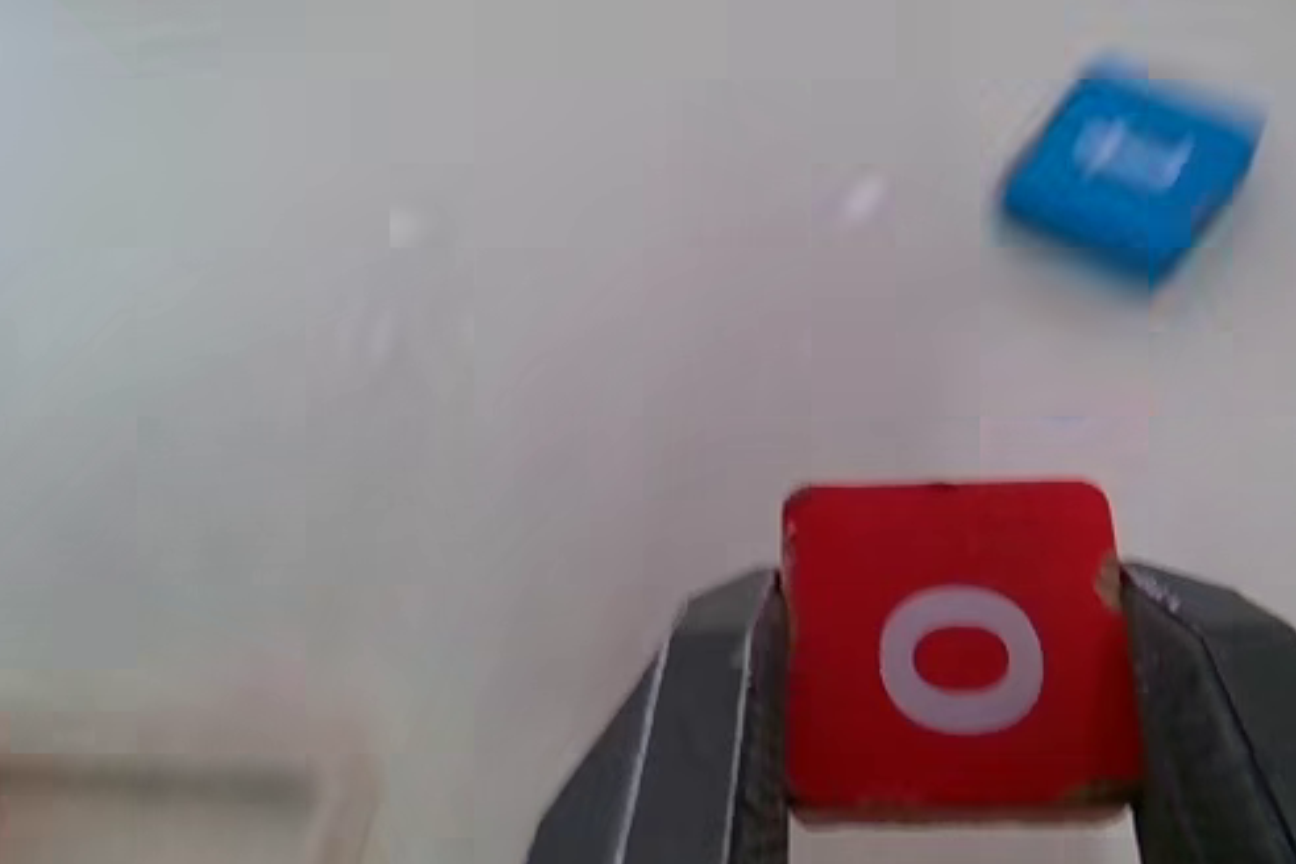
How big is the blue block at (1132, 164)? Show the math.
True span ≈ 3.1 cm
Edges: (1048, 125), (1222, 207)
Apparent span = √((1222 - 1048)² + (207 - 125)²) = 192 px
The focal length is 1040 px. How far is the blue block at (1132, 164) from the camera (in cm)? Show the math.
Depth = focal length × true span / apparent span = 1040 × 3.1 / 192 = 16.8 cm
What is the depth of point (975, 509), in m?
0.105
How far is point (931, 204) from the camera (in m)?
0.176
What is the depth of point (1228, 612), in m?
0.083
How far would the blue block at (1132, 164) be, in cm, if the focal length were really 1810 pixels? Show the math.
Depth = focal length × true span / apparent span = 1810 × 3.1 / 192 = 29.2 cm
